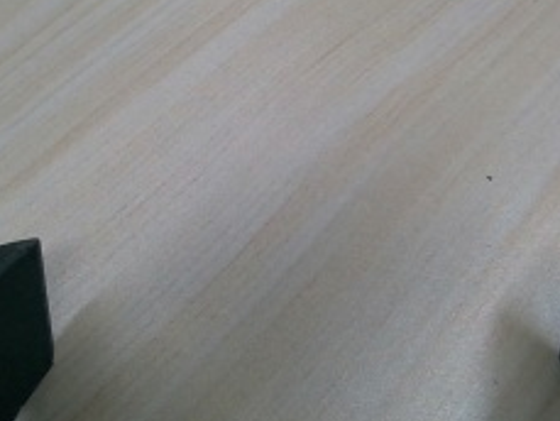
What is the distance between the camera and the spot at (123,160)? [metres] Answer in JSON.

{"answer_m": 0.117}

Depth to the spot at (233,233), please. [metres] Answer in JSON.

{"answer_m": 0.110}

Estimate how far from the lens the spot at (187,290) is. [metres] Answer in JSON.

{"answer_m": 0.104}

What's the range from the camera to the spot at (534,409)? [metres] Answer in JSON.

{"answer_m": 0.096}

